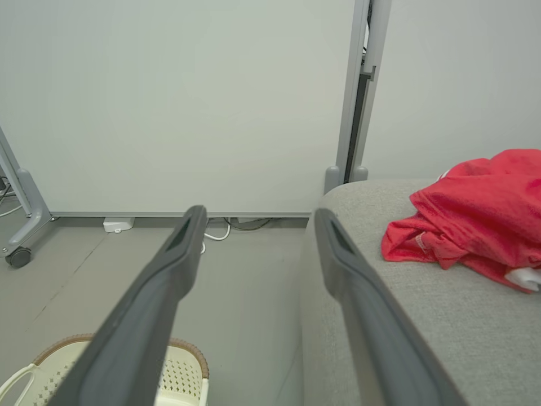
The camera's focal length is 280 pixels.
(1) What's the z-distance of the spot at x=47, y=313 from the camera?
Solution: Approximately 651 millimetres.
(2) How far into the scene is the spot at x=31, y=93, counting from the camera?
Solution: Approximately 678 millimetres.
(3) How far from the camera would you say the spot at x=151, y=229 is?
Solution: Approximately 929 millimetres.
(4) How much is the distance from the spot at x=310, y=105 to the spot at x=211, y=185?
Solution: Approximately 361 millimetres.
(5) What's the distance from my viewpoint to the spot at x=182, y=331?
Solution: Approximately 618 millimetres.
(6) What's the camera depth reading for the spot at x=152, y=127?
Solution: Approximately 725 millimetres.
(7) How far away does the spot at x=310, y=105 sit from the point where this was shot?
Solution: Approximately 686 millimetres.
